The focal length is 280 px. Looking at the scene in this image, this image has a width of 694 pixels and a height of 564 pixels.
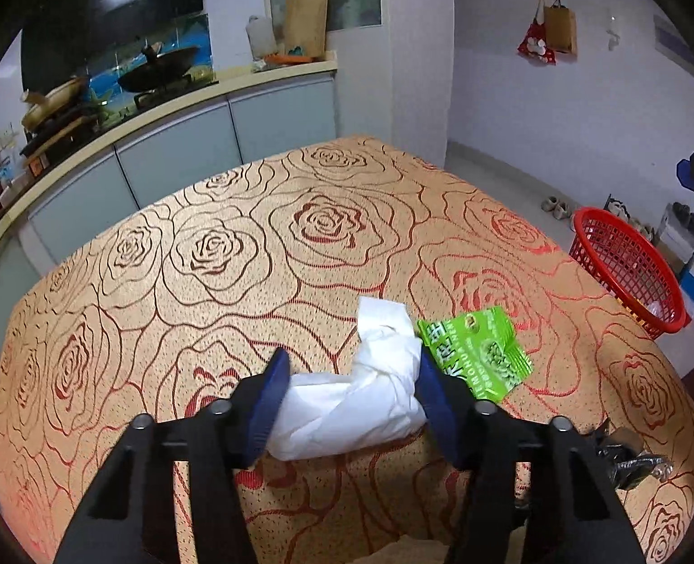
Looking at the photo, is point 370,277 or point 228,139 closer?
point 370,277

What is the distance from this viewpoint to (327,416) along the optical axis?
0.09 metres

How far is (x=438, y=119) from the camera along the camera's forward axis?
2.687 ft

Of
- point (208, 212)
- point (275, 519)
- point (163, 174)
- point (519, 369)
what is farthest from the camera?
point (163, 174)

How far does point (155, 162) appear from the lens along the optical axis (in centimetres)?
59.9

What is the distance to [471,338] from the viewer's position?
4.78 inches

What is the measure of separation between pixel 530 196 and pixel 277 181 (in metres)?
1.86

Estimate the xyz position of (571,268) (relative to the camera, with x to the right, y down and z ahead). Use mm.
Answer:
(188, -12, 177)

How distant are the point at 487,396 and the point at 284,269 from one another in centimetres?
14.7

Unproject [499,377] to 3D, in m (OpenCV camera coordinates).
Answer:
(0.069, 0.043, 0.107)

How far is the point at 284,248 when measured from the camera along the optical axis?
0.668 ft

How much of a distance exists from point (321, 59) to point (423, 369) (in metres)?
1.04

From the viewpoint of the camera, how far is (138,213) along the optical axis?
26.8 cm

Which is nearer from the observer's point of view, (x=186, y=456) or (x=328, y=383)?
(x=186, y=456)

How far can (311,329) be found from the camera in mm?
155

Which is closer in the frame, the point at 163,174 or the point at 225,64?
the point at 163,174

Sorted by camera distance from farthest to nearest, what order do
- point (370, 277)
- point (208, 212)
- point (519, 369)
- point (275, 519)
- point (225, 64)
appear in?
point (225, 64) → point (208, 212) → point (370, 277) → point (519, 369) → point (275, 519)

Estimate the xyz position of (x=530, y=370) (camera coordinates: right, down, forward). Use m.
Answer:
(0.091, 0.044, 0.111)

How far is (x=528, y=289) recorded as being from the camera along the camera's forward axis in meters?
0.17

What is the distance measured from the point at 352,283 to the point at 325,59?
3.150 feet

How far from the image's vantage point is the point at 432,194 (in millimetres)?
250

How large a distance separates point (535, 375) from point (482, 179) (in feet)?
6.26

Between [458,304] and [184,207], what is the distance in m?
0.29
